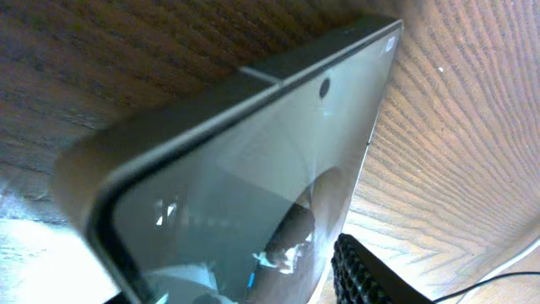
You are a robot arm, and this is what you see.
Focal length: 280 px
Along its own axes, the gripper should go toward the phone at [203, 191] by 1.5 centimetres left and 3.5 centimetres up.
